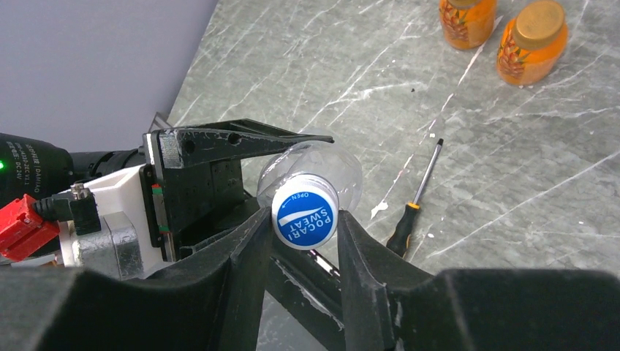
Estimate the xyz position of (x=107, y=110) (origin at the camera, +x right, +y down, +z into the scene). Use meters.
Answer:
(-0.412, -0.127, 0.623)

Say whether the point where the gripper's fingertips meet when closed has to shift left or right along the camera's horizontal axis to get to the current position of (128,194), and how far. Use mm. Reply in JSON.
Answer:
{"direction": "left", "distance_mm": 94}

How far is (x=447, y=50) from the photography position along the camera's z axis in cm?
44.4

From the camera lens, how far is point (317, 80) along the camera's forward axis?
1.764 feet

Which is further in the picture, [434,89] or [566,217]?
[434,89]

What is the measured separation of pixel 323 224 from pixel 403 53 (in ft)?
1.332

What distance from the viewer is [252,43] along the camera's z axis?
60.3cm

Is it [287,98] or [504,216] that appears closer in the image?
[504,216]

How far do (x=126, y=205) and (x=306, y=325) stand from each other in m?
0.446

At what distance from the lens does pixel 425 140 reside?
0.456 metres

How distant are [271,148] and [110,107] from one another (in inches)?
22.22

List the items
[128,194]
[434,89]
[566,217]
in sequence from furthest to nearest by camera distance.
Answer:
[434,89]
[566,217]
[128,194]

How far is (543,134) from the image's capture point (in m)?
0.390

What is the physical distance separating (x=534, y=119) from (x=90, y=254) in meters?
0.465

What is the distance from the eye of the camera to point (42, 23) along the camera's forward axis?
47.7cm

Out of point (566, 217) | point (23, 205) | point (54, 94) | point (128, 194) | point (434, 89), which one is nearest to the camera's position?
point (23, 205)

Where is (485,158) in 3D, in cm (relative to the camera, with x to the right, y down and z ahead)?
(22.6, -2.1, 42.0)

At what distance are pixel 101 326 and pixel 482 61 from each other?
1.607 feet

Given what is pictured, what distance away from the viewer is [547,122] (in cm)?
38.9

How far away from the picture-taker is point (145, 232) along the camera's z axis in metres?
0.183

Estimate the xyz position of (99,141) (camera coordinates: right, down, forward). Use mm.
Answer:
(-443, -67, 644)

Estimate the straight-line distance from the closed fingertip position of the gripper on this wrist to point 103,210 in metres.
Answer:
0.097

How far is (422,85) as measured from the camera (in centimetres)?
45.9

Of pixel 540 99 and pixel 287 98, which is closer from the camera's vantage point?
pixel 540 99

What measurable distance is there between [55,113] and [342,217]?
64.9cm

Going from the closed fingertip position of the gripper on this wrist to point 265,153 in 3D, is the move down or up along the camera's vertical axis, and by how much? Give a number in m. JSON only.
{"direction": "up", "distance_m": 0.033}

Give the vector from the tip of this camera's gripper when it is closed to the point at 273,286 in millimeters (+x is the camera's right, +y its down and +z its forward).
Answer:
(-69, 182, 416)
